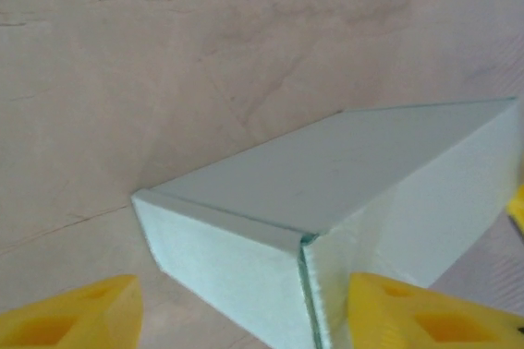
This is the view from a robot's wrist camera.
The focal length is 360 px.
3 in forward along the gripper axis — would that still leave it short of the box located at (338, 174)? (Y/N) N
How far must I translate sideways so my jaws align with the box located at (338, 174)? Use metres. 0.03 m right
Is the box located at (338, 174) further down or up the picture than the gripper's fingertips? up
